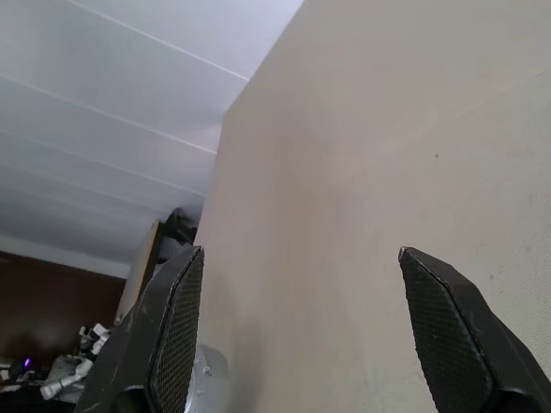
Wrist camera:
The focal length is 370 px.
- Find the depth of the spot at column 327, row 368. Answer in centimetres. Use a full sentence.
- The camera is separated from the spot at column 327, row 368 by 24.6 centimetres.
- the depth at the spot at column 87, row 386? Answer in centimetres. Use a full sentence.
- Relative to the camera, the spot at column 87, row 386 sits at a depth of 6.2 centimetres.
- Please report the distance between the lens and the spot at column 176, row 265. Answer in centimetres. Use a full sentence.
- In camera coordinates, the spot at column 176, row 265 has a depth of 9.0 centimetres.
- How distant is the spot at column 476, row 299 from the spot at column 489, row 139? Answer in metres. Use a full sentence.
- The real-world distance between the spot at column 489, row 139 and the spot at column 476, row 299 is approximately 0.135 metres.
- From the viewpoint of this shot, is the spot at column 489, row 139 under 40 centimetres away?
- yes
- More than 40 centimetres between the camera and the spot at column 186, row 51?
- yes
